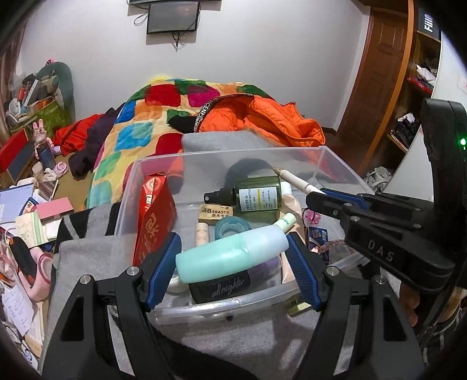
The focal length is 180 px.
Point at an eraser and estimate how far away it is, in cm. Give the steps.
Location: (217, 211)
Edge pixels: (199, 212), (232, 215)
Size in pixels = sqrt((232 - 199)**2 + (215 - 212)**2) = 33 px
Real size ~ 3.9 cm
Distance from the camera = focal length * real size / size in pixels = 180 * 3.9 / 33 = 21.3 cm
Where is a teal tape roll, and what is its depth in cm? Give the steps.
Location: (231, 229)
Edge pixels: (214, 230), (246, 220)
Size in pixels = sqrt((246 - 214)**2 + (230 - 220)**2) = 34 px
Real size ~ 3.6 cm
Distance from the camera = focal length * real size / size in pixels = 180 * 3.6 / 34 = 19.1 cm
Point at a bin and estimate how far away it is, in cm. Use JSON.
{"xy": [334, 158], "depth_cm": 21.9}
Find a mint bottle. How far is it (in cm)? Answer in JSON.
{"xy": [230, 253], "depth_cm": 9.9}
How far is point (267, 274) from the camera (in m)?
0.158
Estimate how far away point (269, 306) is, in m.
0.139
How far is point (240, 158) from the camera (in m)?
0.208
